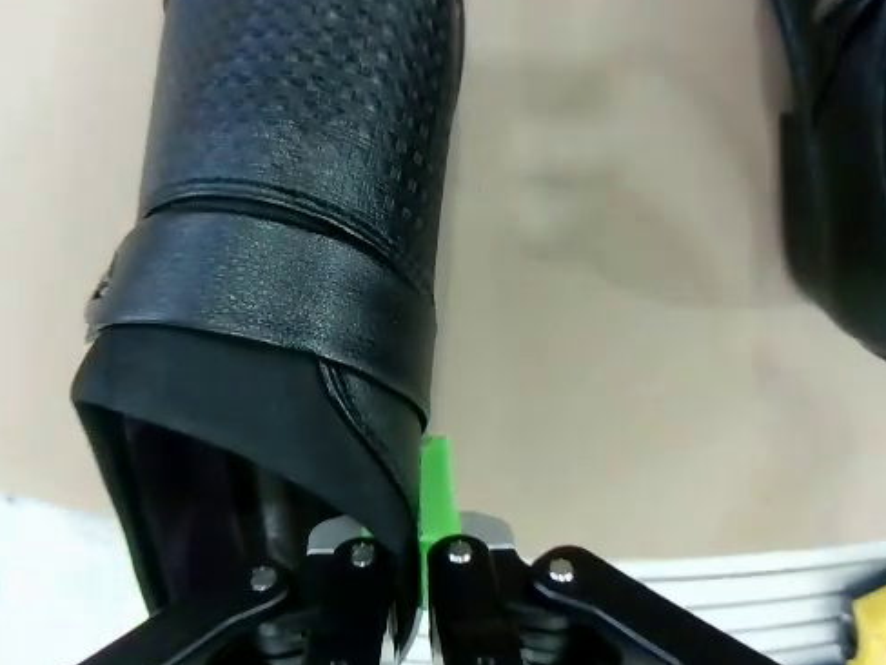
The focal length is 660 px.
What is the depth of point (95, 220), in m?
0.234
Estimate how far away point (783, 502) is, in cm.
24.4
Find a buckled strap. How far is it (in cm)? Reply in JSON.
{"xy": [235, 275], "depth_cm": 10.5}
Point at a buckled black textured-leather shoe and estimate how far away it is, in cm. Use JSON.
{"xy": [255, 375], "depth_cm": 10.1}
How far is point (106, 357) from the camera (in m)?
0.104
